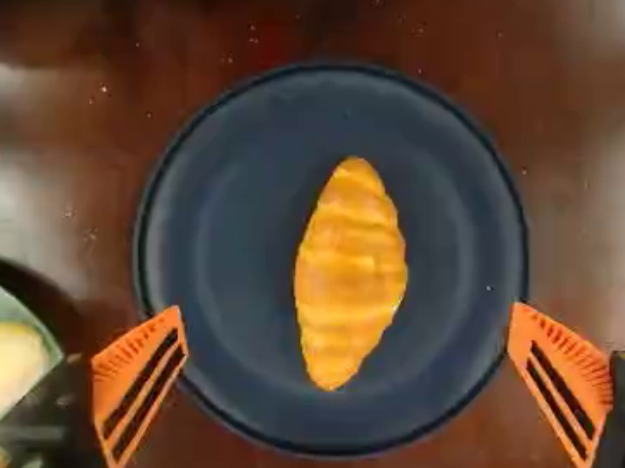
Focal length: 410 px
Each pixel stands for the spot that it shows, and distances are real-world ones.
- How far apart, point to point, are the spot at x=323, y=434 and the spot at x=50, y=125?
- ~11.2 in
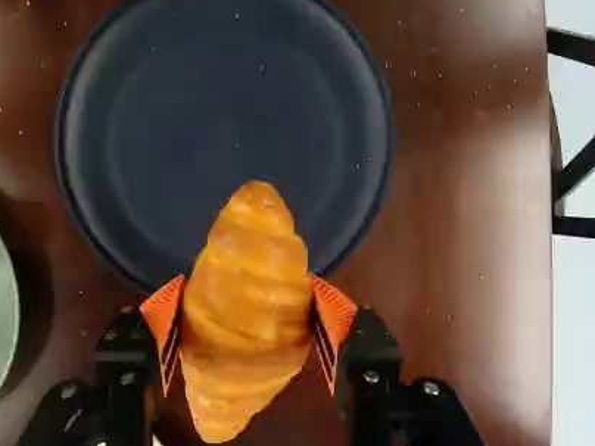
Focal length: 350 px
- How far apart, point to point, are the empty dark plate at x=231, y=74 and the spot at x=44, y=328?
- ~10.4 in
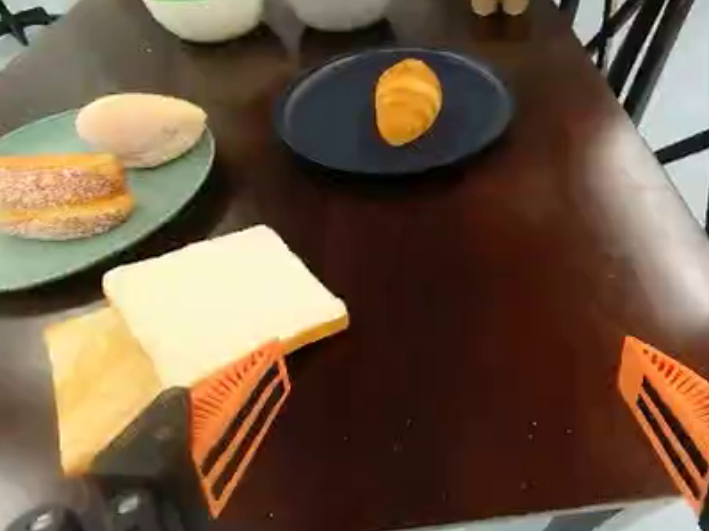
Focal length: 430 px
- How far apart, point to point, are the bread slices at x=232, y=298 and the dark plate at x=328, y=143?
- ~8.5 in
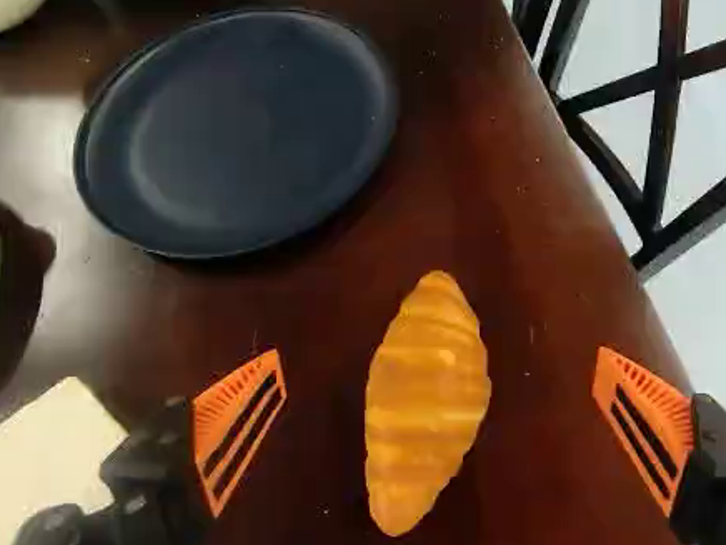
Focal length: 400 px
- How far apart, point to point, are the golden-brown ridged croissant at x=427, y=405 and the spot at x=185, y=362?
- ~6.6 in
